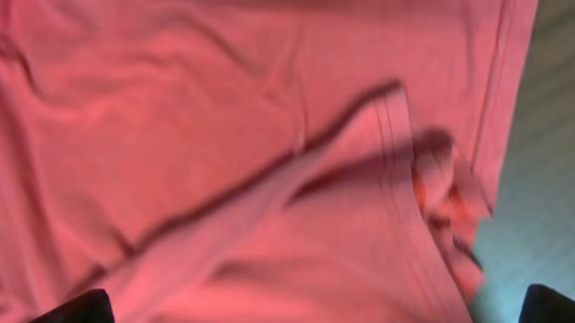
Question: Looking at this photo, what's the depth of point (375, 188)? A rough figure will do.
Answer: 27 cm

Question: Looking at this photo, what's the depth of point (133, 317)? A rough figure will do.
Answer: 33 cm

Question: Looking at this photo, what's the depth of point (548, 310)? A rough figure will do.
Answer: 8 cm

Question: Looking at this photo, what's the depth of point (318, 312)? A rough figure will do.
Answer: 29 cm

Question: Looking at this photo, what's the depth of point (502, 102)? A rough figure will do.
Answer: 24 cm

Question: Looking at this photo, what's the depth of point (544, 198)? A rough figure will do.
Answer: 24 cm

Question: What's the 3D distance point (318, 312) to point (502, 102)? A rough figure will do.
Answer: 18 cm

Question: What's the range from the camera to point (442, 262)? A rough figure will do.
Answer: 26 cm

